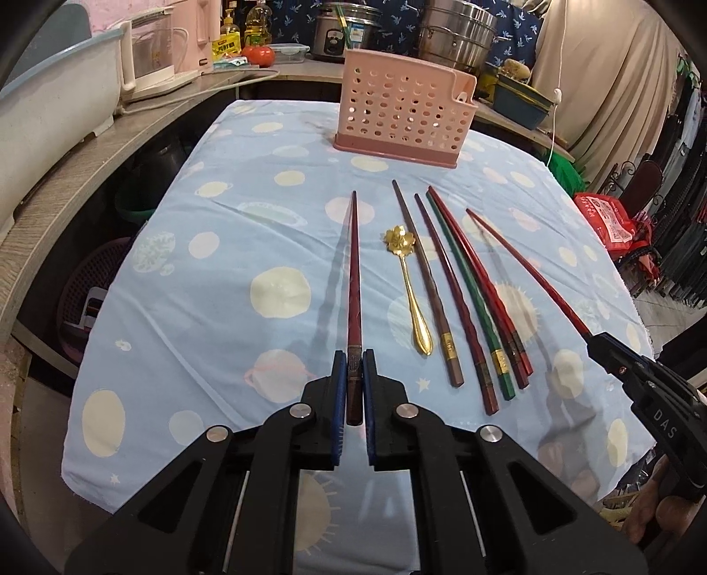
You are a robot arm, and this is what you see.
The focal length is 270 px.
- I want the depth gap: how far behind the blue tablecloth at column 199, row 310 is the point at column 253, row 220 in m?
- roughly 0.061 m
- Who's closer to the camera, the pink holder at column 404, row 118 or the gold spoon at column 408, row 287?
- the gold spoon
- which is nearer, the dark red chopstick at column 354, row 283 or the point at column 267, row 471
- the point at column 267, row 471
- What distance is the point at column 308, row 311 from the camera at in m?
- roughly 0.190 m
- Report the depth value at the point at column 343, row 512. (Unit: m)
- roughly 0.114 m
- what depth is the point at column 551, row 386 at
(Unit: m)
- roughly 0.175 m
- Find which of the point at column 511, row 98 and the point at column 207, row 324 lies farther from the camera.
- the point at column 511, row 98
